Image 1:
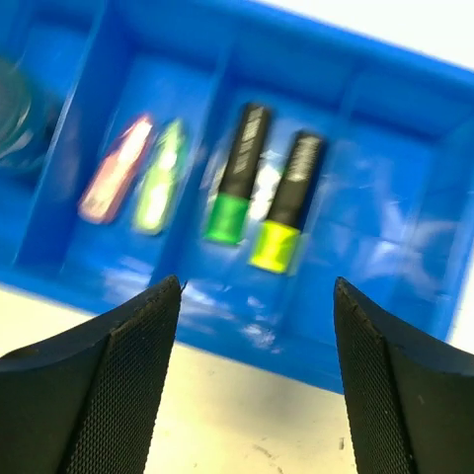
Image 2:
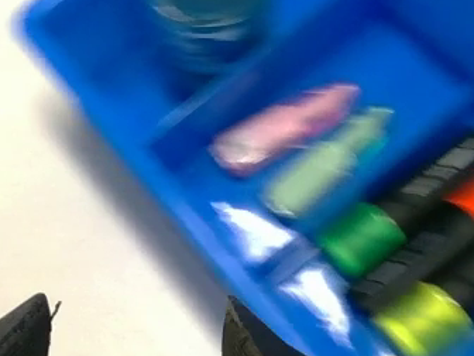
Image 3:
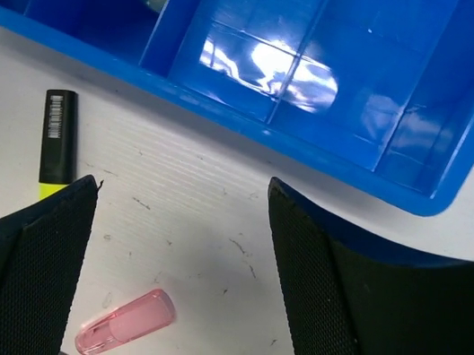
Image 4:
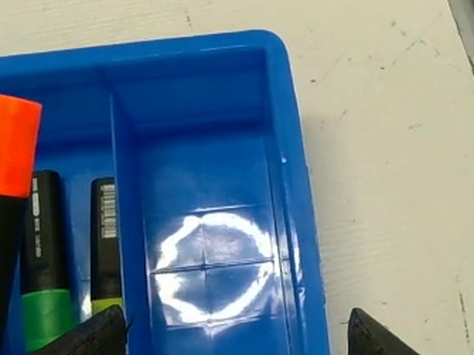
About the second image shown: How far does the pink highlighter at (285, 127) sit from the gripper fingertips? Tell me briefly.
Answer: approx 0.194 metres
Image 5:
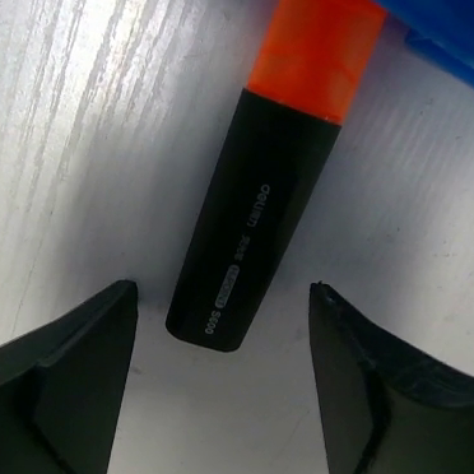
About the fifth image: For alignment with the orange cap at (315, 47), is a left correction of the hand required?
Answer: no
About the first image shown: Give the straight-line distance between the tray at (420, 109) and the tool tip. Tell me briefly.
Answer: It's 0.190 metres.
